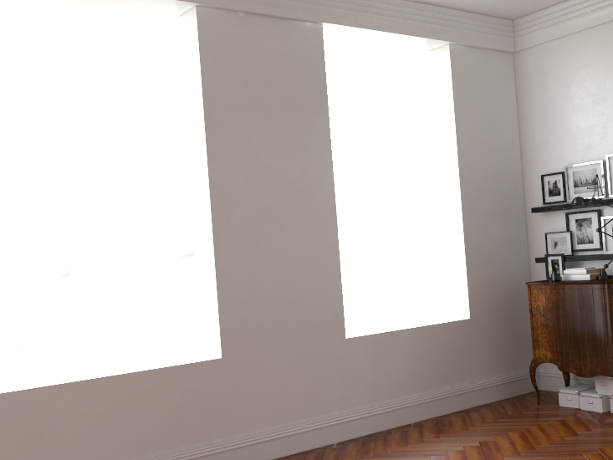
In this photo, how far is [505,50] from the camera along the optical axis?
8116 millimetres

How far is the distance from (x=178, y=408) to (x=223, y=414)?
403mm

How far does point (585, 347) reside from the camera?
6.89 m

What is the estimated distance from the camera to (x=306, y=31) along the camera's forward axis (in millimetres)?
6506

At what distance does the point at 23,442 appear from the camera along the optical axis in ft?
15.7

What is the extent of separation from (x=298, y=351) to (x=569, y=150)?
363 cm

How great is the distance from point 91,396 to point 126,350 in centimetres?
1355

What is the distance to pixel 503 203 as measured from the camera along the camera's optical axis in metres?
7.97

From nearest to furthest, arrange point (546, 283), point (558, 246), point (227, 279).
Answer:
point (227, 279)
point (546, 283)
point (558, 246)

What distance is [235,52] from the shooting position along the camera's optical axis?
604 centimetres

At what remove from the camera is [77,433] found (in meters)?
5.00

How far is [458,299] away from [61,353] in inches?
539

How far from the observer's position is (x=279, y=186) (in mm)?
6209

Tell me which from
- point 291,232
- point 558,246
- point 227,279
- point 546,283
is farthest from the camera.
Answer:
point 558,246

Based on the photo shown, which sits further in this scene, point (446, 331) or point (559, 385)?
point (559, 385)

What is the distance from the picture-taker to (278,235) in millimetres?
6167

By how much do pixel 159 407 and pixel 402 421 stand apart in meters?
2.49

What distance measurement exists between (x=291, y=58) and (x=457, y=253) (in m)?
2.68

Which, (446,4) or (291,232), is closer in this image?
(291,232)

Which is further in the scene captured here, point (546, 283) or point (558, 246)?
point (558, 246)

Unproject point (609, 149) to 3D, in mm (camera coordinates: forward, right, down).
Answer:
(7412, 2930, -779)

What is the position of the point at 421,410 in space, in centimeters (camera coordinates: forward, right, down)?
(701, 108, 170)

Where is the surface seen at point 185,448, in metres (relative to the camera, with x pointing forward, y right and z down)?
(5.50, -0.91, 1.65)
